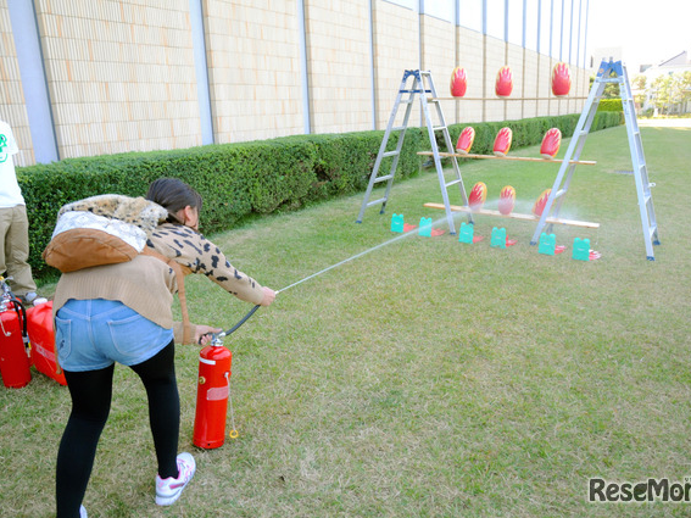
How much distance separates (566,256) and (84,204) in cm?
552

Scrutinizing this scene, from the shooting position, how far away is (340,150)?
9766 mm

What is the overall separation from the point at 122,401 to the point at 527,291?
3.67 meters

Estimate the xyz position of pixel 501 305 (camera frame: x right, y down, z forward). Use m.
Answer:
(1.41, 0.42, 4.58)

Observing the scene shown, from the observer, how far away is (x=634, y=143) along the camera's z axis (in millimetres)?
5734

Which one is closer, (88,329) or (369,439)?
(88,329)

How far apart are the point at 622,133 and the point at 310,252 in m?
27.9

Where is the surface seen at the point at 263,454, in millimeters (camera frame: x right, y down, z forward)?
(-435, 1037, 2666)

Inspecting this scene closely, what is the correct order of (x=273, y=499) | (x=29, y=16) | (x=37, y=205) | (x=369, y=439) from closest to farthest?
(x=273, y=499)
(x=369, y=439)
(x=37, y=205)
(x=29, y=16)

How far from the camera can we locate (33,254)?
4.99 m

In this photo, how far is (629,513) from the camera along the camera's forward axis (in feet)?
7.50

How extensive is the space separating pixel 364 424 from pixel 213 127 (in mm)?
7237

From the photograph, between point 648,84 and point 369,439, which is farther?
point 648,84

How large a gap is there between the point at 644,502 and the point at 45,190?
5.48 m

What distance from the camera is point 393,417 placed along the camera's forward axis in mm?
2976

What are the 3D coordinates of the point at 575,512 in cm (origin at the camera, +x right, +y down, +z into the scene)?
(103, 114, 228)

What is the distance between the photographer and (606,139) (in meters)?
24.0

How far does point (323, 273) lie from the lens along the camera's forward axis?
550 centimetres

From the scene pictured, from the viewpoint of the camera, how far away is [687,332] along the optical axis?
4.03 metres

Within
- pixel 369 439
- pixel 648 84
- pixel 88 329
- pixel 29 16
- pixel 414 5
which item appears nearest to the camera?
pixel 88 329

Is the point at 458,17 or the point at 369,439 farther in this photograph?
the point at 458,17

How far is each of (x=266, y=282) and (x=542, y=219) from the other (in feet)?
11.5

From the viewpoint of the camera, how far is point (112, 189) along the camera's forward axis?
5.72 m
